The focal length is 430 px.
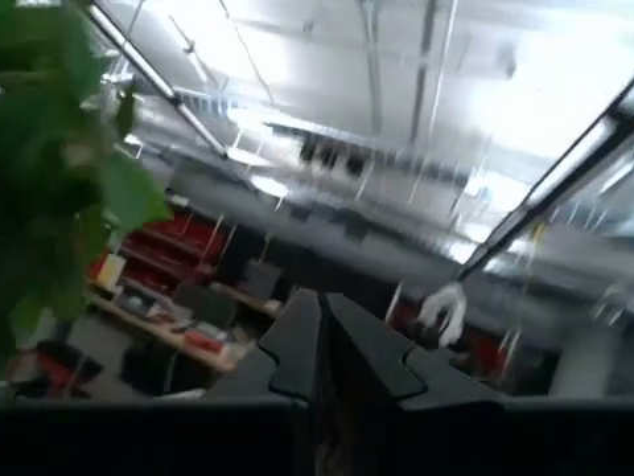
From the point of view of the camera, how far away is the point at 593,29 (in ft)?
7.87

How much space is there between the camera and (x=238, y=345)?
2427 millimetres

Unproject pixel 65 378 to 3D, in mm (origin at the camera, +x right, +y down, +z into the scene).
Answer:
(-1468, 821, 2361)

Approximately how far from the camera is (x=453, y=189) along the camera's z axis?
4.29 m

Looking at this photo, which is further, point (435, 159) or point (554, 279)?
point (554, 279)

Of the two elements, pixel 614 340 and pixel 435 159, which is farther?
pixel 614 340

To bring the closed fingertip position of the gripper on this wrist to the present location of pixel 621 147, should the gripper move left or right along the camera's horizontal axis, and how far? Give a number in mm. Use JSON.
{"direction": "right", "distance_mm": 1450}

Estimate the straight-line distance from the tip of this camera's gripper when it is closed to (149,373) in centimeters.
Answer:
269.9

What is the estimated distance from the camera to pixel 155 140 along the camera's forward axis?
5574 mm

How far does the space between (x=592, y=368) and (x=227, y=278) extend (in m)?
4.15

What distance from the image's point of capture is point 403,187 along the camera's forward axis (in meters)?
4.65

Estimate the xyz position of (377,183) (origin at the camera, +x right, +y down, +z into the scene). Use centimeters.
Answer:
(65.1, -60.4, 480.5)

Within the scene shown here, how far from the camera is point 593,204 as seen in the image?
380.2cm

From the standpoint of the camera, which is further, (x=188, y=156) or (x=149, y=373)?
(x=188, y=156)

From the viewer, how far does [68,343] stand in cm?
267.3

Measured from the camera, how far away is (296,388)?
0.06 metres

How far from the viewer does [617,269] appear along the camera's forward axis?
4453 millimetres

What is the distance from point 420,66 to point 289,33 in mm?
1075

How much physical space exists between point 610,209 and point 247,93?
11.821 ft

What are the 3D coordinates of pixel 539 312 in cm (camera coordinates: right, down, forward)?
(248.1, 83.9, 497.2)

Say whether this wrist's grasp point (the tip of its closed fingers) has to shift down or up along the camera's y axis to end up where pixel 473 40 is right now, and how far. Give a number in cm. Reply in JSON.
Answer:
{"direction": "up", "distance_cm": 127.5}

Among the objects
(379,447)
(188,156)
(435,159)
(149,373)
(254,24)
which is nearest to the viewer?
(379,447)

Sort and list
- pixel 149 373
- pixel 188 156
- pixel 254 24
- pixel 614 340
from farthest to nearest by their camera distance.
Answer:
pixel 188 156 > pixel 614 340 > pixel 254 24 > pixel 149 373

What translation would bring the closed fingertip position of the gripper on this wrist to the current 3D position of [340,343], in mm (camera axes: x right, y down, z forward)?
(3, 1, -22)

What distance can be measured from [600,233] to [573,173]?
71.08 inches

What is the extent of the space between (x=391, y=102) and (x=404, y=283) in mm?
2194

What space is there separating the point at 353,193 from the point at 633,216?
2654 millimetres
